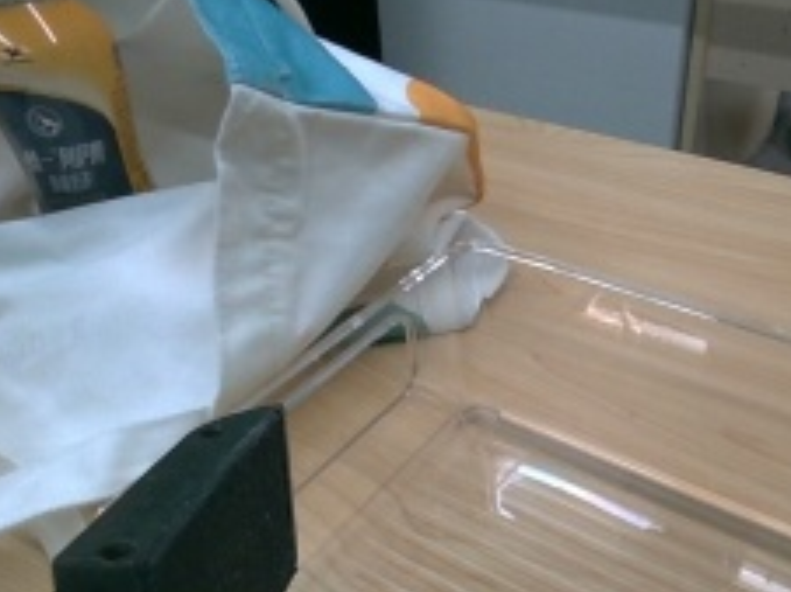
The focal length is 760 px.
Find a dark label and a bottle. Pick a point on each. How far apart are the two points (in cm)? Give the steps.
Dark label: pixel (61, 134), depth ~ 31.7 cm
Bottle: pixel (36, 43), depth ~ 29.8 cm
Offset across the image ~ 2.9 cm
Depth offset = 31.7 - 29.8 = 1.9 cm
Straight-line distance = sqrt(offset across the image**2 + depth offset**2) = sqrt(2.9**2 + 1.9**2) = 3.5 cm
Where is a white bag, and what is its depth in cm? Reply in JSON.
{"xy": [19, 341], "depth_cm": 31.5}
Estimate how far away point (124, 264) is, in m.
0.315
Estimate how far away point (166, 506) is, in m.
0.073
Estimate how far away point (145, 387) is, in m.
0.300
